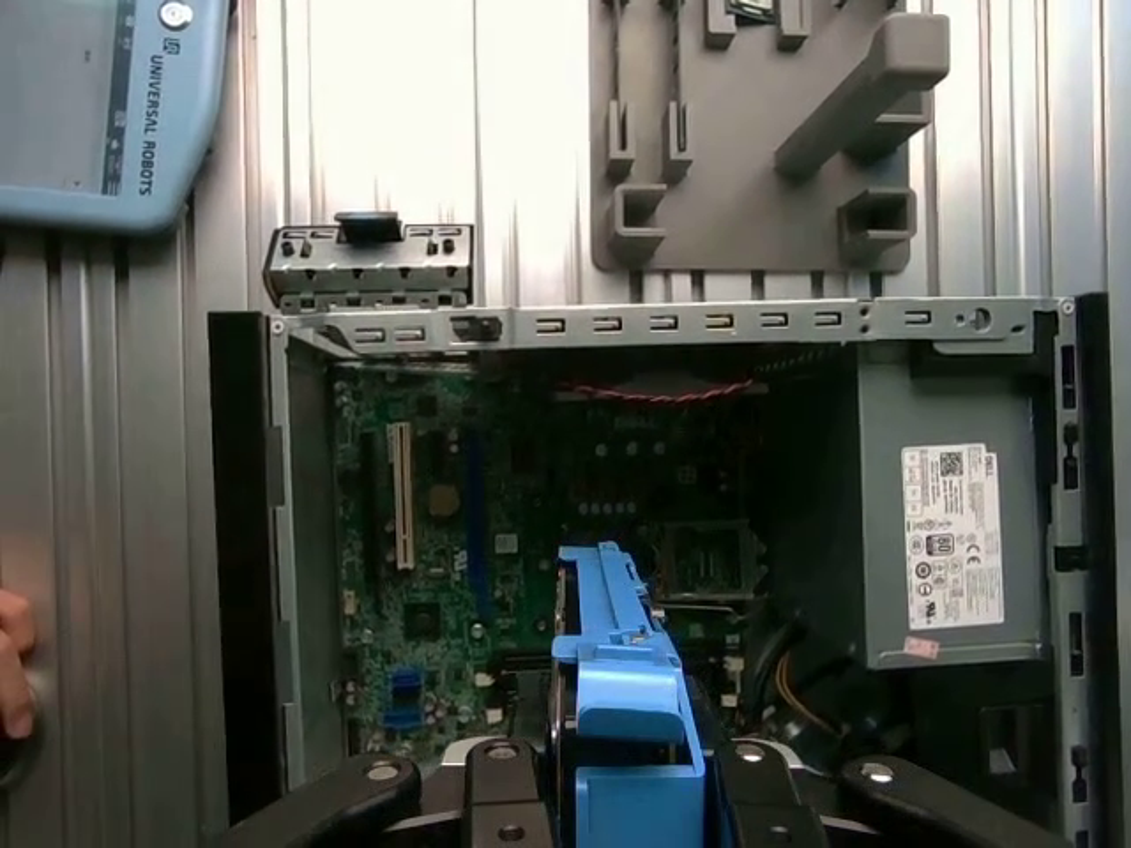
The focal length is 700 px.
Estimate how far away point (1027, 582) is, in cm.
29.7
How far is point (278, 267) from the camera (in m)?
0.30
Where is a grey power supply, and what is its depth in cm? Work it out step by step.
Pixel: (937, 513)
Edges: (903, 349), (915, 665)
Apparent size = sqrt((915 - 903)**2 + (665 - 349)**2) = 316 px
Physical size ~ 13.4 cm
Depth = focal length * physical size / apparent size = 700 * 13.4 / 316 = 29.7 cm
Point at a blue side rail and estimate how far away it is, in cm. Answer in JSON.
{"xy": [619, 709], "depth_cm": 11.3}
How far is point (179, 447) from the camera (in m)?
0.43
